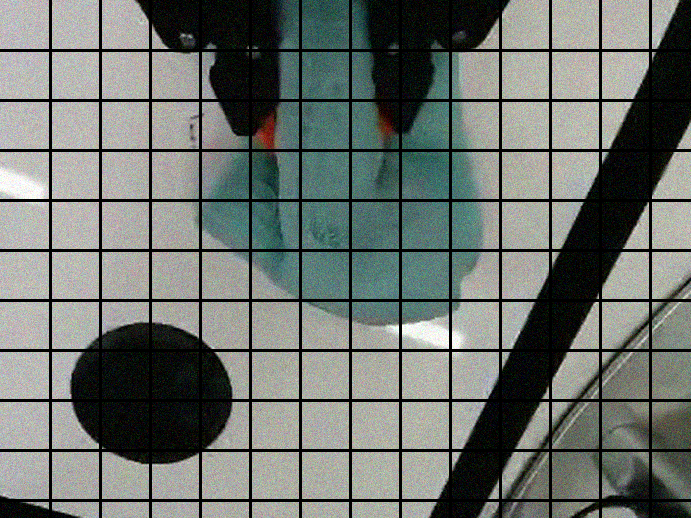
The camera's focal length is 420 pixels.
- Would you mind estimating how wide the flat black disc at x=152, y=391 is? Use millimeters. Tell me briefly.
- Somewhere near 90 millimetres.
